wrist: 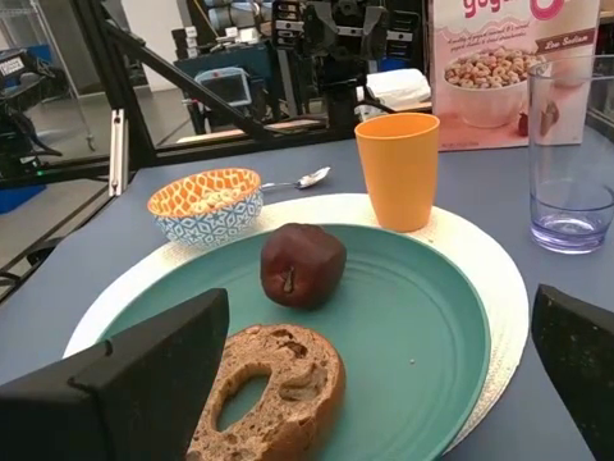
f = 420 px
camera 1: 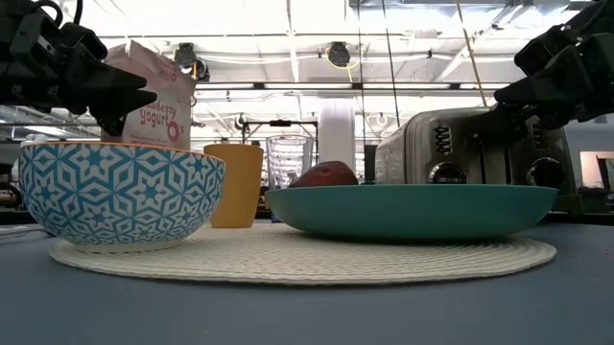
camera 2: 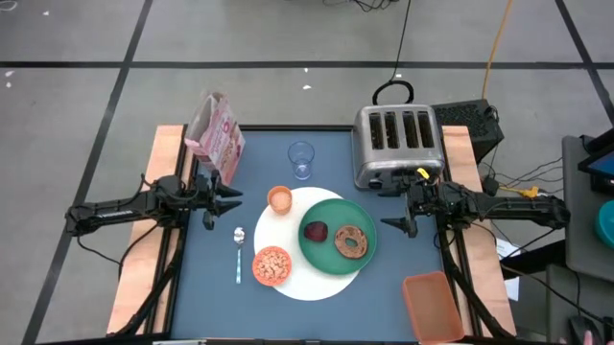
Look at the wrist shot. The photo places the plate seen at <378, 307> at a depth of 308 mm.
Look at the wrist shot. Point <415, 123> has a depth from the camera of 408 mm.
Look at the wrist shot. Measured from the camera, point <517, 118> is 542 mm away.
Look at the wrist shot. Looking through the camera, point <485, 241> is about 369 mm away.
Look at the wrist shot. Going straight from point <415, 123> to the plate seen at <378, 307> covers 199 mm.
